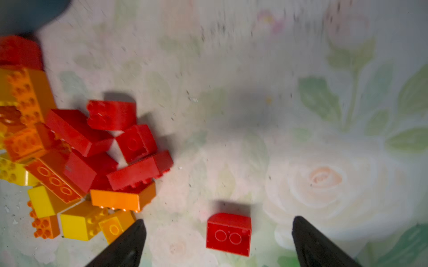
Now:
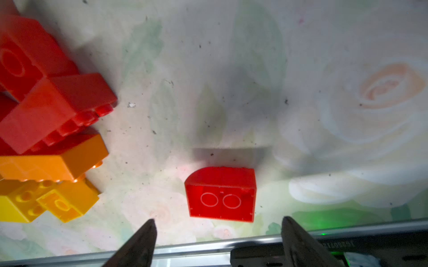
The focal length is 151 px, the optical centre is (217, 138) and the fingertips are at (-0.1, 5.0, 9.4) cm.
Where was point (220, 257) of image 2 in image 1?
out of view
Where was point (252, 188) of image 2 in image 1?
[249, 229]
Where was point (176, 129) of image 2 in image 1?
[205, 185]
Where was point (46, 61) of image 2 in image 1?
[149, 145]
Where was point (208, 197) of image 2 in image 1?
[220, 234]
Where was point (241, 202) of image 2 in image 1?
[241, 240]
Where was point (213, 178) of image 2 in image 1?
[224, 220]
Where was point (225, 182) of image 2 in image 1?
[232, 223]
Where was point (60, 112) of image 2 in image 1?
[151, 172]
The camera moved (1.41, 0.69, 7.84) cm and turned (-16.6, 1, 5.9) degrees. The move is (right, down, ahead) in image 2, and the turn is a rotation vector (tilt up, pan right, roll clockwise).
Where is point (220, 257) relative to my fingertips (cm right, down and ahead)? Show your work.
Match in image 1: out of view, so can't triangulate
Depth by eye ≈ 17.0 cm
Right of the camera ≈ 0.4 cm
Down from the camera ≈ 12.5 cm
Offset = (right, down, depth) - fingertips = (0.4, 12.5, 17.0) - (-0.1, 5.0, 9.4) = (0.5, 7.5, 7.6) cm
Would closing now pinch that exact spot? no
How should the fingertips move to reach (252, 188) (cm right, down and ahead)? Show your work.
Match in image 1: (249, 229)
Lens distortion: small, but non-square pixels can throw off triangulation
Depth by eye ≈ 9.6 cm
Right of the camera ≈ 2.2 cm
Down from the camera ≈ 3.0 cm
Offset = (right, down, depth) - fingertips = (2.2, 3.0, 9.6) - (-0.1, 5.0, 9.4) = (2.3, -2.0, 0.2) cm
Would closing now pinch that exact spot? maybe
